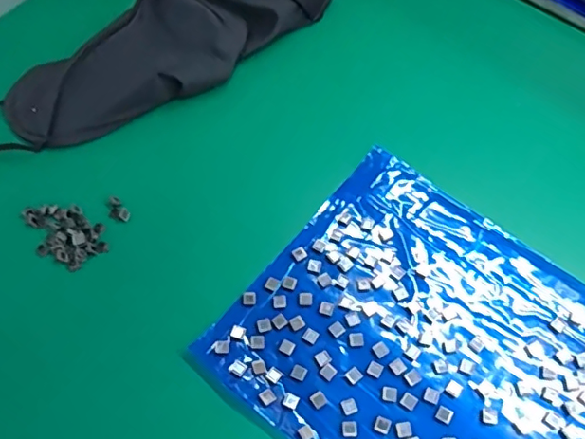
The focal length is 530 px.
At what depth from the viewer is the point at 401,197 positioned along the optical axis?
11.32 inches

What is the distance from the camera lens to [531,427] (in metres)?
0.230

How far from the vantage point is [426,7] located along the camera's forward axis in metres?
0.437

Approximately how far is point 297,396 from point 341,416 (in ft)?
0.072

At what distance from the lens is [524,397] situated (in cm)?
23.8

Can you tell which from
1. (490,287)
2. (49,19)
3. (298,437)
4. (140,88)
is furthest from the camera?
(49,19)

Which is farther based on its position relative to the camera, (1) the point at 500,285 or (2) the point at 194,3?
(2) the point at 194,3

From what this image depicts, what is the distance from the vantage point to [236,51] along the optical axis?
0.329 metres

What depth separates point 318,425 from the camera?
231 mm

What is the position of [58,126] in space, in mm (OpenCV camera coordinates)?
(-136, -53, 307)

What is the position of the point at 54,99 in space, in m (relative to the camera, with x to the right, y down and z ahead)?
(-0.138, -0.068, 0.307)

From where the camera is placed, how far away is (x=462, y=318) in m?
0.257

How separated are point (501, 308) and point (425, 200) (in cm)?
6.8

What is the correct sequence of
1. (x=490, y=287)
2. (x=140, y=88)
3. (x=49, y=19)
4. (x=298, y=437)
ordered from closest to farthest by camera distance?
(x=298, y=437), (x=490, y=287), (x=140, y=88), (x=49, y=19)

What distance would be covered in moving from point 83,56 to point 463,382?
26.8 centimetres

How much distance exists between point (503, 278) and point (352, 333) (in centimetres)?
8.1

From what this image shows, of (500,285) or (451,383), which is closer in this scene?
(451,383)

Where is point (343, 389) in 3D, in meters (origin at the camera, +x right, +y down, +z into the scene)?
(0.023, 0.079, 0.239)

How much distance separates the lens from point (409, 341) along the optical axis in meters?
0.250

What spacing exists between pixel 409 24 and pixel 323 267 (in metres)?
0.256

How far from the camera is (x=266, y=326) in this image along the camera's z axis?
25.4 centimetres

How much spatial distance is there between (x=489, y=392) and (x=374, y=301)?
2.59 inches
